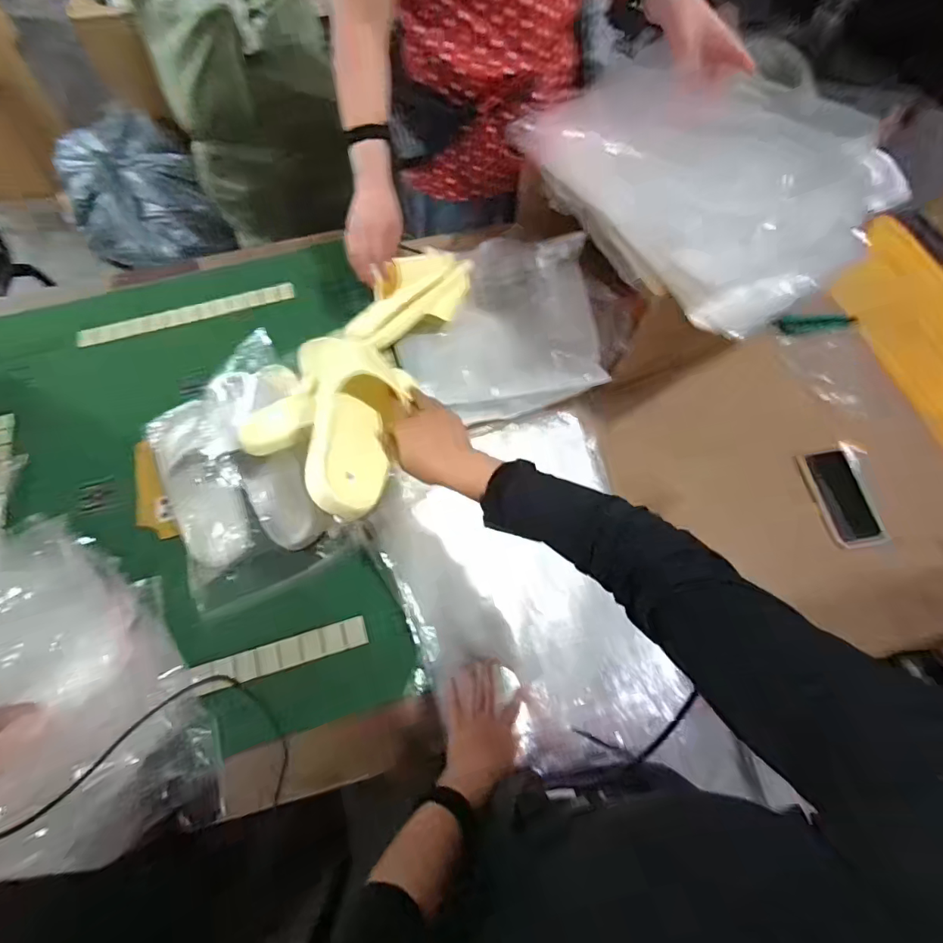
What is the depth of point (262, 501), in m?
0.679
